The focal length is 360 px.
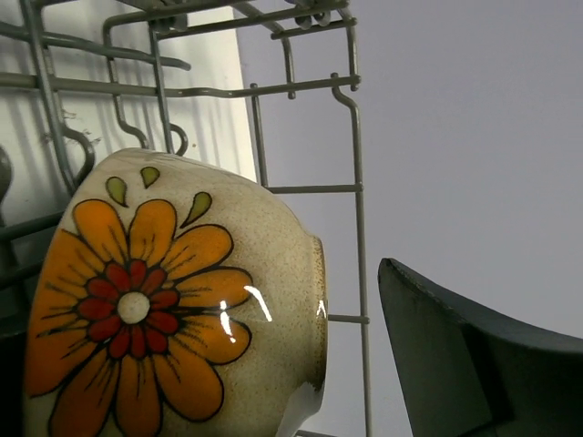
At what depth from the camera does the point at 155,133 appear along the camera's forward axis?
18.0cm

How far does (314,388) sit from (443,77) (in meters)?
0.234

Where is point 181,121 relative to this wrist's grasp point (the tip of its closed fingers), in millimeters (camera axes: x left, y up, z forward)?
(56, 75, 54)

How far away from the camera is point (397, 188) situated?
27.7cm

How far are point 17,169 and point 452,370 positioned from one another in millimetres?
140

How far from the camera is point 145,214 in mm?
80

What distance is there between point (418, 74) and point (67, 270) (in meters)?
0.251

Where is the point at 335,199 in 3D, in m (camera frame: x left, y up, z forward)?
(-0.037, 0.017, 0.294)

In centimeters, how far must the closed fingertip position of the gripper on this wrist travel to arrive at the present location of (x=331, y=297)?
18.5

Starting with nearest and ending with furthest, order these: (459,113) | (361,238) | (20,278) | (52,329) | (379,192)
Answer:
(52,329), (20,278), (361,238), (459,113), (379,192)

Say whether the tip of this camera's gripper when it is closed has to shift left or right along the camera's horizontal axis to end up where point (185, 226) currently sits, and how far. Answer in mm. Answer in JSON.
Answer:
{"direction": "left", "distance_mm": 18}

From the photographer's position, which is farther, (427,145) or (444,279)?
(444,279)

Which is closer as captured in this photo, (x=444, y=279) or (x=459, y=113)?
(x=459, y=113)

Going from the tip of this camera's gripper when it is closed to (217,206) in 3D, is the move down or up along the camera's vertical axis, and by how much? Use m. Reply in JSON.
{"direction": "up", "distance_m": 0.021}

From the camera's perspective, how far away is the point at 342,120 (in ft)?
0.899

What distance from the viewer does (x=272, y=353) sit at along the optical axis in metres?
0.080

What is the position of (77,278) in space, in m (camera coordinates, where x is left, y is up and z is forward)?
(0.043, -0.012, 0.072)

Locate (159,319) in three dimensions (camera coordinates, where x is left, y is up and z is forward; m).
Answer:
(0.027, -0.020, 0.074)

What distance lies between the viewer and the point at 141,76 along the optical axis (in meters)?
0.171

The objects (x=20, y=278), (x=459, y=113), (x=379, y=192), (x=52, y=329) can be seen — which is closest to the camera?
(x=52, y=329)

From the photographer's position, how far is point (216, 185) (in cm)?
9.0

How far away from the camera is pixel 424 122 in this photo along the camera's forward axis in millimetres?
257

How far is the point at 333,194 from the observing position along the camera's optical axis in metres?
0.293

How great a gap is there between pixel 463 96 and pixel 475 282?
14.2 centimetres

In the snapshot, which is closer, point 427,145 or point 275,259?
point 275,259

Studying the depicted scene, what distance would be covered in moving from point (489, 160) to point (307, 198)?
139 millimetres

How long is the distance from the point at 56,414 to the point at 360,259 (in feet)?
0.548
